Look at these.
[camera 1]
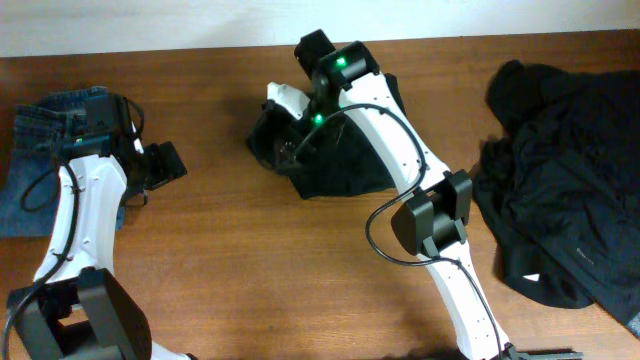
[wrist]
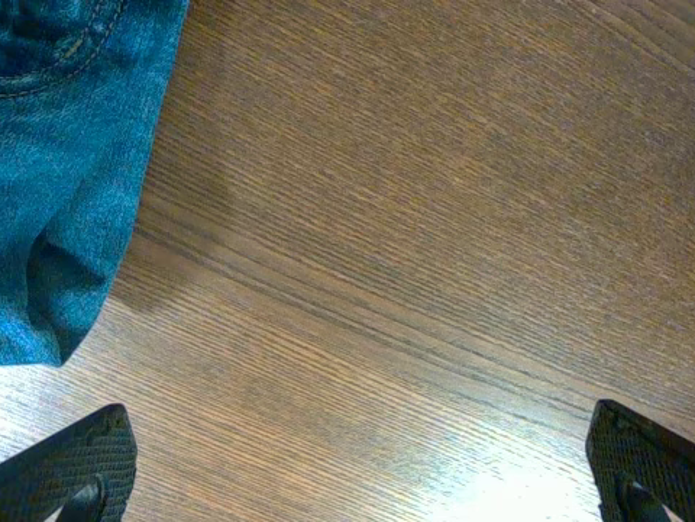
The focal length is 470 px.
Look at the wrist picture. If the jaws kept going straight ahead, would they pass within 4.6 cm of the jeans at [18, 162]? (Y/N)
N.
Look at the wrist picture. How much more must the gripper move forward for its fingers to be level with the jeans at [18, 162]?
Approximately 7.4 cm.
